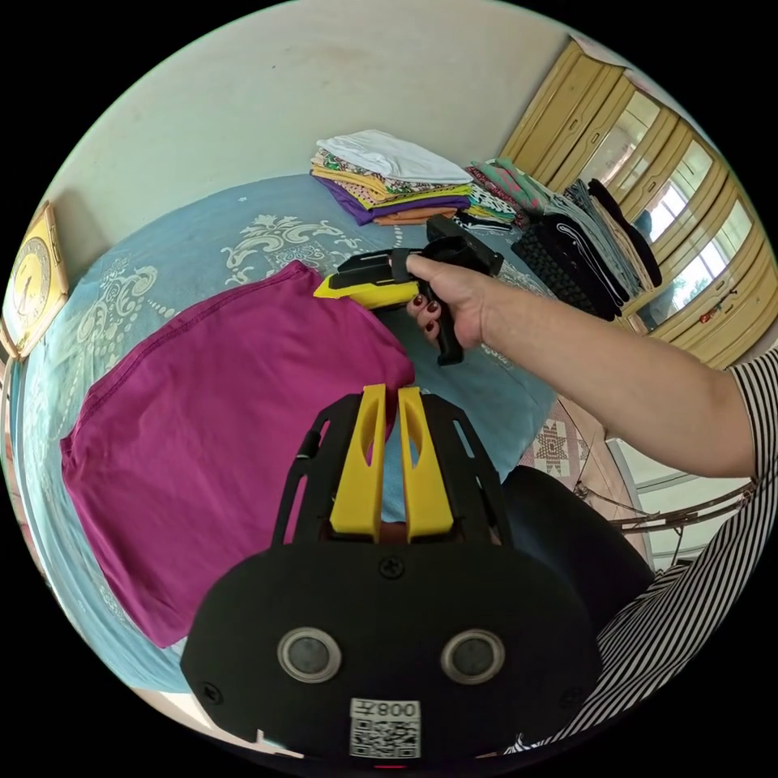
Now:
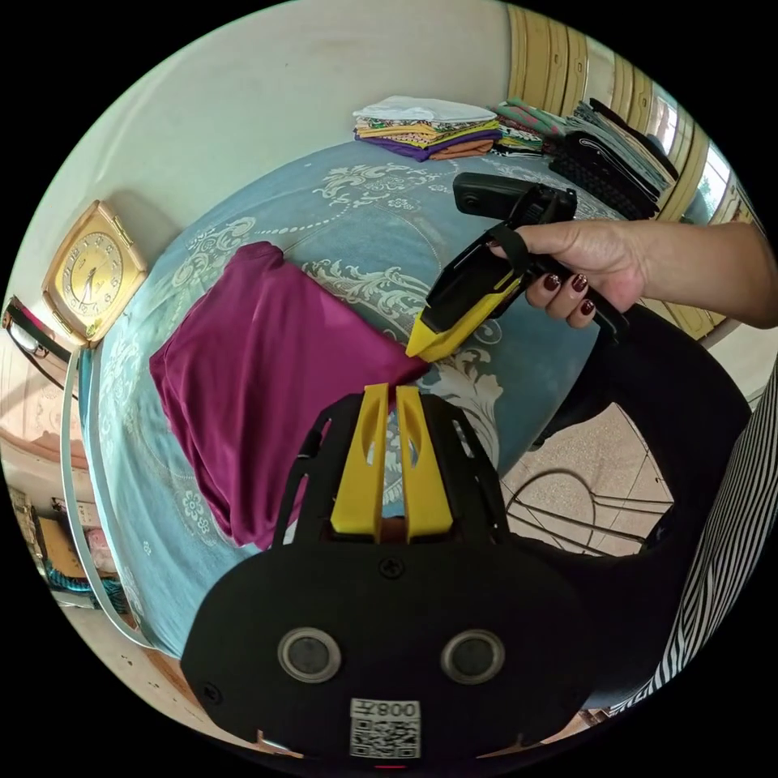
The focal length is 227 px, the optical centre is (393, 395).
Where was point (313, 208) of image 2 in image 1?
[208, 282]
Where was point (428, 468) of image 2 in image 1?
moved
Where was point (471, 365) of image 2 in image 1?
hidden
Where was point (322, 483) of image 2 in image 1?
on the gripper
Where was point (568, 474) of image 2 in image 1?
hidden
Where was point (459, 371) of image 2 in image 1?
hidden
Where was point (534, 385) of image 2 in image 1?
hidden
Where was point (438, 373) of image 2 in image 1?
hidden
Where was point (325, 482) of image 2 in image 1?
on the gripper
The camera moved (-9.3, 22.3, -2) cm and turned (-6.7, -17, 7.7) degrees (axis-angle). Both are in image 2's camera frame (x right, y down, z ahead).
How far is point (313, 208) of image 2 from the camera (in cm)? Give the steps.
Match in image 1: (208, 282)
Lens distortion: too large to triangulate
Depth ≈ 41.1 cm
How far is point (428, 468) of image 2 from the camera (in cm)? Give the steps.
Match in image 1: it moved, so can't triangulate
Depth ≈ 8.0 cm
